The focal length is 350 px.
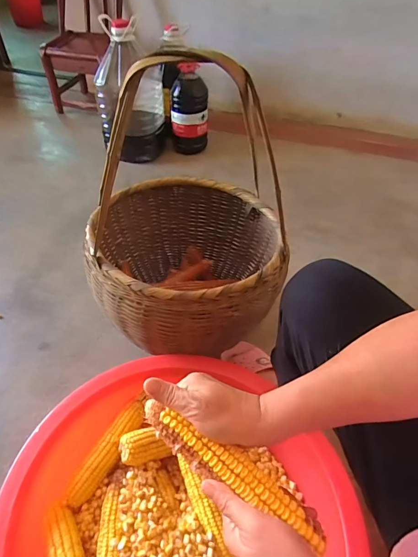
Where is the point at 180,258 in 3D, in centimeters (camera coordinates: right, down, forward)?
(-8.2, -5.5, 97.0)

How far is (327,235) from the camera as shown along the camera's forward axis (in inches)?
47.33

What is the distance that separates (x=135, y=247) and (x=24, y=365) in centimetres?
39.9

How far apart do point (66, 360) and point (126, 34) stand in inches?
41.54

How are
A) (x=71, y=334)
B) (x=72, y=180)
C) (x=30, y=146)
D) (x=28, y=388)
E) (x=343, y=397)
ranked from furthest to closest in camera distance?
(x=30, y=146)
(x=72, y=180)
(x=71, y=334)
(x=28, y=388)
(x=343, y=397)

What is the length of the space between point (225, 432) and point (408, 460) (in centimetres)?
26.8

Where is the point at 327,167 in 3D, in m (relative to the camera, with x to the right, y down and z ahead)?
(0.471, -0.445, 1.475)

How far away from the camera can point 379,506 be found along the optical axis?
41.8 centimetres

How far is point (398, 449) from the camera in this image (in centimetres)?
43.9

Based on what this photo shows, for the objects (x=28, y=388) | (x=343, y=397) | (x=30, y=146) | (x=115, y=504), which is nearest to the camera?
(x=343, y=397)

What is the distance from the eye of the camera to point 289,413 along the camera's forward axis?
319mm

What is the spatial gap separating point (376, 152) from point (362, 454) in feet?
4.800

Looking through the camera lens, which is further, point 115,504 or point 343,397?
point 115,504

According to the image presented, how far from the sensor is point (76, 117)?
1725 mm

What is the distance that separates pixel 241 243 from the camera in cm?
92.0

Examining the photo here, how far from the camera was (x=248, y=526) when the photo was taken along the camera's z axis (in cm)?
27.7

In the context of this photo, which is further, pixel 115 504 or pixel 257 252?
pixel 257 252

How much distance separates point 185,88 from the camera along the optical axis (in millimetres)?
1416

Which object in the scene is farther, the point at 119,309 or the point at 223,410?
the point at 119,309

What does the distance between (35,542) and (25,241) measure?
2.890 feet

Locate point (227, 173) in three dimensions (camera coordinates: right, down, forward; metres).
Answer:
(0.067, -0.412, 1.414)

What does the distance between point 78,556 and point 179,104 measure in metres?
1.407

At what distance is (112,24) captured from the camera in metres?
1.204
